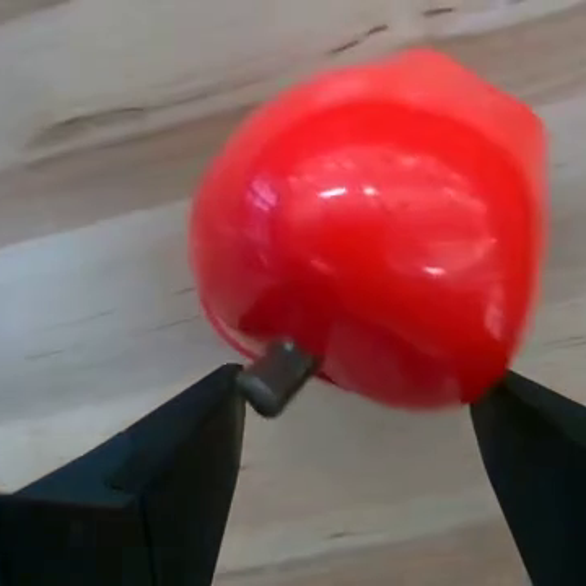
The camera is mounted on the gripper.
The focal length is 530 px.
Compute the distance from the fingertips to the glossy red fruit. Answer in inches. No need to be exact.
2
